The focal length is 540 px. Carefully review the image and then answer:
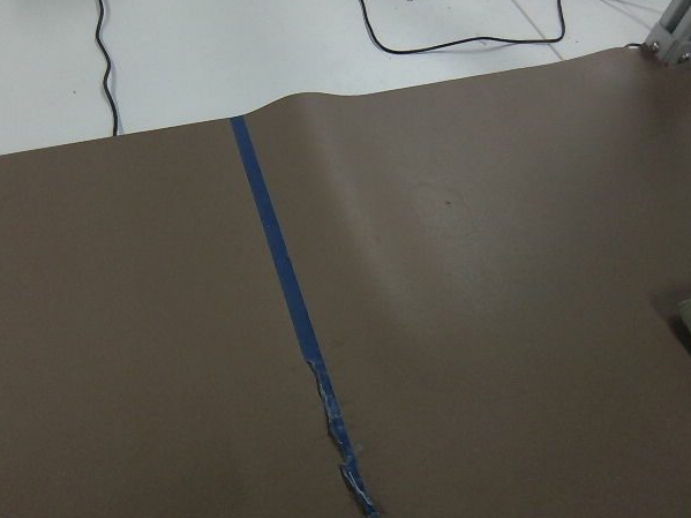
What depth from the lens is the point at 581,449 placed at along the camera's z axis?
0.283 metres

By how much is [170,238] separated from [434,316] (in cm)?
17.0

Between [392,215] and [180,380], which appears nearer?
[180,380]

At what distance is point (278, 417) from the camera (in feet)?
0.921

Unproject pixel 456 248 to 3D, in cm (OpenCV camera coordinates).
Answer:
(7.2, -0.7, 34.7)

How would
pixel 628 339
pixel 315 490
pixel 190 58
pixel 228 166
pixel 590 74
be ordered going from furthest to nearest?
pixel 190 58 > pixel 590 74 > pixel 228 166 > pixel 628 339 > pixel 315 490

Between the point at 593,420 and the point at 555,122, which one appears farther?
the point at 555,122

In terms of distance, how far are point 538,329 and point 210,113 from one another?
38.5cm

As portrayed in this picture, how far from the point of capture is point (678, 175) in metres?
0.398

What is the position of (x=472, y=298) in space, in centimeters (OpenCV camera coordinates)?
(7.7, 2.4, 32.8)

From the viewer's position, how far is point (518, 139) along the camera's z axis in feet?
1.334

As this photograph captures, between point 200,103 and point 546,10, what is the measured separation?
46.3 cm

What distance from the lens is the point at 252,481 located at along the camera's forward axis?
263 mm

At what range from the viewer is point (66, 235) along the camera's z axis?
33.1 centimetres

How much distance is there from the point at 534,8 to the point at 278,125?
0.478 m

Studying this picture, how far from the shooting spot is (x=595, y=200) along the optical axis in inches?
14.90

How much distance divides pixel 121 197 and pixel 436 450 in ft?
0.814

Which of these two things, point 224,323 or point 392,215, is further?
point 392,215

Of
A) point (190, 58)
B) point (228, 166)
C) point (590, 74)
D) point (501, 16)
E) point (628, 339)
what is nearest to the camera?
point (628, 339)

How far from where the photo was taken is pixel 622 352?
31.5 centimetres

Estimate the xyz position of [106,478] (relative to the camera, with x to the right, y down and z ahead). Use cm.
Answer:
(-11.6, 10.6, 25.9)

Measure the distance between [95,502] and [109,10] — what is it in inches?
22.25

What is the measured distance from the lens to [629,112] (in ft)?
1.418
